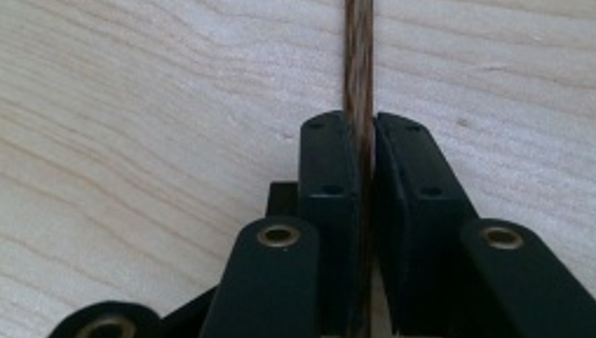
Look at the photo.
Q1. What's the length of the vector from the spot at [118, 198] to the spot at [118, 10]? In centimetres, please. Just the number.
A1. 4.8

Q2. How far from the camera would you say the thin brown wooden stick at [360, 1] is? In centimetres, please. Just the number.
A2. 12.5

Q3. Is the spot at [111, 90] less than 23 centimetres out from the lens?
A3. yes

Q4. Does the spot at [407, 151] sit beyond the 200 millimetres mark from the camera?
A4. no

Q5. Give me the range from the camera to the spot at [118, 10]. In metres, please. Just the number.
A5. 0.127

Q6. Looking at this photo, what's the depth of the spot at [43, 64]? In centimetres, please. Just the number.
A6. 12.3

